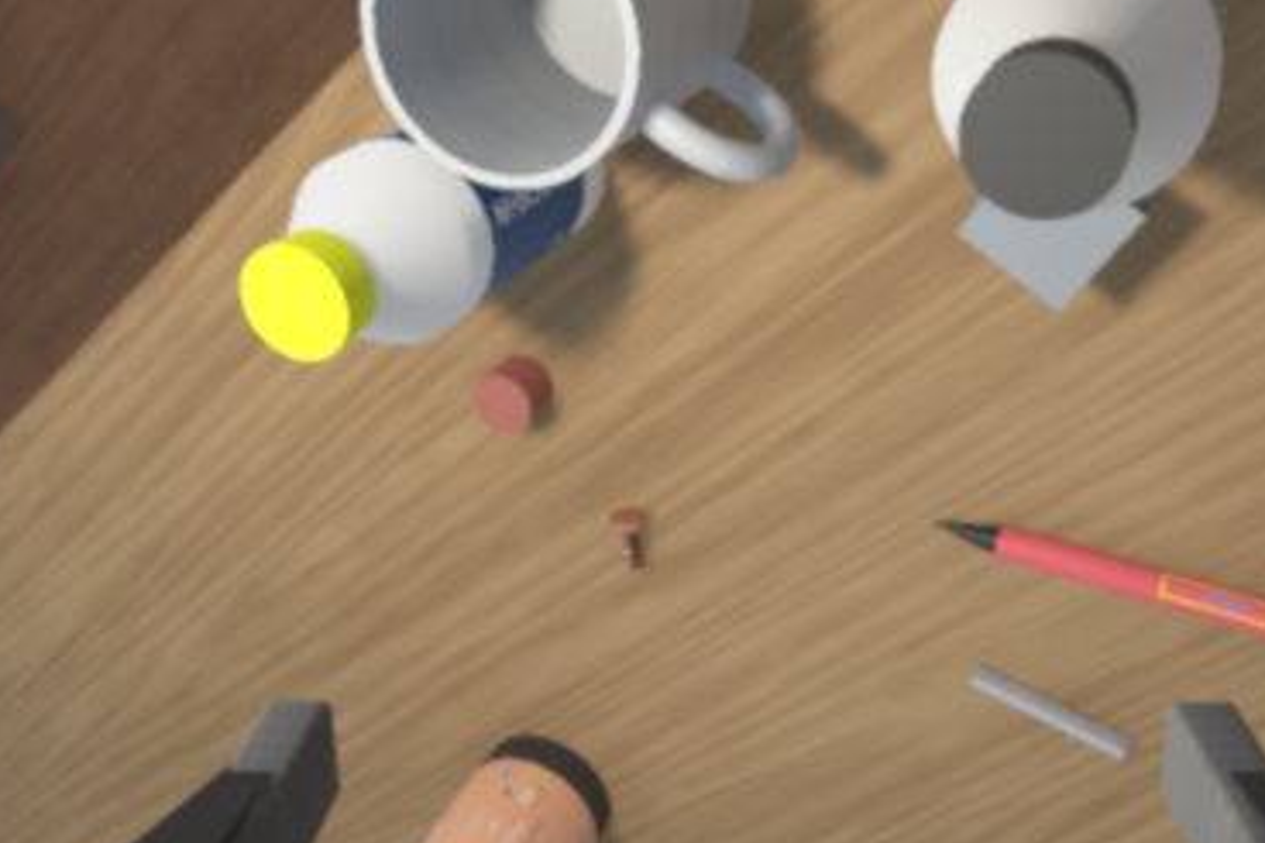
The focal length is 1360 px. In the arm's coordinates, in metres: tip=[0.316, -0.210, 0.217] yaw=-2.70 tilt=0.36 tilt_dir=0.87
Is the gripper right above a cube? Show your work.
Cube: at (1050, 246)
Going straight down, the gripper lands at: (1021, 188)
Error right in the image ≈ -0.002 m
Error up in the image ≈ -0.041 m
Image right, in the arm's axes = (cos(yaw), sin(yaw)) = (cos(-2.70), sin(-2.70)) = (-0.904, -0.427)
Image up, in the arm's axes = (-sin(yaw), cos(yaw)) = (0.427, -0.904)
Move = error right * image right + error up * image up = -0.002 * (-0.904, -0.427) + (-0.041) * (0.427, -0.904) = (-0.016, 0.038) m
Target = tip + move = (0.316, -0.210) + (-0.016, 0.038) = (0.300, -0.172) m
Length of the move = sqrt((-0.016)^2 + 0.038^2) = 0.041 m
Lined up (within 0.02 m)? 0.041 >= 0.02, so no
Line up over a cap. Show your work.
Cap: at (513, 393)
Going straight down, the gripper lands at: (1021, 188)
Error right in the image ≈ -0.174 m
Error up in the image ≈ -0.119 m
Image right, in the arm's axes = (cos(yaw), sin(yaw)) = (cos(-2.70), sin(-2.70)) = (-0.904, -0.427)
Image up, in the arm's axes = (-sin(yaw), cos(yaw)) = (0.427, -0.904)
Move = error right * image right + error up * image up = -0.174 * (-0.904, -0.427) + (-0.119) * (0.427, -0.904) = (0.106, 0.182) m
Target = tip + move = (0.316, -0.210) + (0.106, 0.182) = (0.422, -0.028) m
Length of the move = sqrt(0.106^2 + 0.182^2) = 0.211 m
Already lined up (within 0.02 m)? 0.211 >= 0.02, so no
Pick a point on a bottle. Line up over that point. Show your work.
Bottle: at (1084, 53)
Going straight down, the gripper lands at: (1021, 188)
Error right in the image ≈ 0.011 m
Error up in the image ≈ 0.032 m
Image right, in the arm's axes = (cos(yaw), sin(yaw)) = (cos(-2.70), sin(-2.70)) = (-0.904, -0.427)
Image up, in the arm's axes = (-sin(yaw), cos(yaw)) = (0.427, -0.904)
Move = error right * image right + error up * image up = 0.011 * (-0.904, -0.427) + 0.032 * (0.427, -0.904) = (0.004, -0.034) m
Target = tip + move = (0.316, -0.210) + (0.004, -0.034) = (0.320, -0.244) m
Length of the move = sqrt(0.004^2 + (-0.034)^2) = 0.034 m
Already lined up (within 0.02 m)? 0.034 >= 0.02, so no
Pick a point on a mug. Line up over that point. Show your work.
Mug: at (544, 29)
Going straight down, the gripper lands at: (1021, 188)
Error right in the image ≈ -0.160 m
Error up in the image ≈ 0.000 m
Image right, in the arm's axes = (cos(yaw), sin(yaw)) = (cos(-2.70), sin(-2.70)) = (-0.904, -0.427)
Image up, in the arm's axes = (-sin(yaw), cos(yaw)) = (0.427, -0.904)
Move = error right * image right + error up * image up = -0.160 * (-0.904, -0.427) + 0.000 * (0.427, -0.904) = (0.145, 0.068) m
Target = tip + move = (0.316, -0.210) + (0.145, 0.068) = (0.461, -0.142) m
Length of the move = sqrt(0.145^2 + 0.068^2) = 0.160 m
Already lined up (within 0.02 m)? 0.160 >= 0.02, so no
